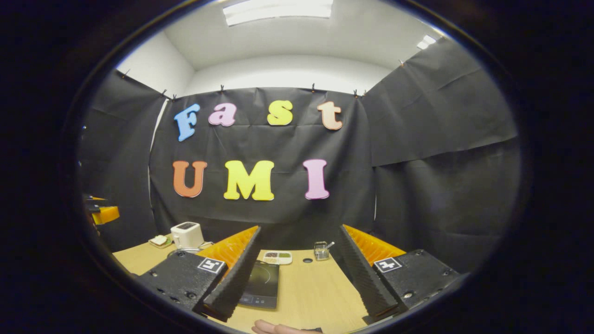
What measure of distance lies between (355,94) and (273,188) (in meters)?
1.22

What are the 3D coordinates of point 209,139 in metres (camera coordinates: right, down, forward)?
(-0.707, -0.278, 1.010)

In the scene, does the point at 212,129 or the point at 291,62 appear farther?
the point at 291,62

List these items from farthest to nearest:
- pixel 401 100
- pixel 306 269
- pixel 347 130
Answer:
1. pixel 347 130
2. pixel 401 100
3. pixel 306 269

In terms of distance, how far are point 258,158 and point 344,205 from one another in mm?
722

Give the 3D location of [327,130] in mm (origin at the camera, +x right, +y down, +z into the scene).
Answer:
(225, -355, 1113)

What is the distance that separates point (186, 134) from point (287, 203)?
1053mm

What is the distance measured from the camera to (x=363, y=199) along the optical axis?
1.00 meters

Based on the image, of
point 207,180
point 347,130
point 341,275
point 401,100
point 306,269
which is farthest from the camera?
point 347,130

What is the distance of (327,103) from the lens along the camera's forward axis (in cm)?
115.6

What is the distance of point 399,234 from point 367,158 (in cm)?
65.6

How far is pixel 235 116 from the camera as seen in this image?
1075mm

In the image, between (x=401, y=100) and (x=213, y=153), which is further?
(x=213, y=153)

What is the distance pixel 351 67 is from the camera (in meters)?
1.51

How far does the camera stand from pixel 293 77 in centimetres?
123.6

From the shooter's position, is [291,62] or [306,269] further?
[291,62]

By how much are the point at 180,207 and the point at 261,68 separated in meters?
1.75

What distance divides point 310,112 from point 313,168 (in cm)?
53.2

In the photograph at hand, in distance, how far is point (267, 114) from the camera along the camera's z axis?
1.11 meters

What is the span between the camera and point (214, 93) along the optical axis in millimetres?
1080

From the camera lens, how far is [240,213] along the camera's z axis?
0.97 metres

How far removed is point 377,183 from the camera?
38.00 inches

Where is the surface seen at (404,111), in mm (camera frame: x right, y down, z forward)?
(636, -402, 668)
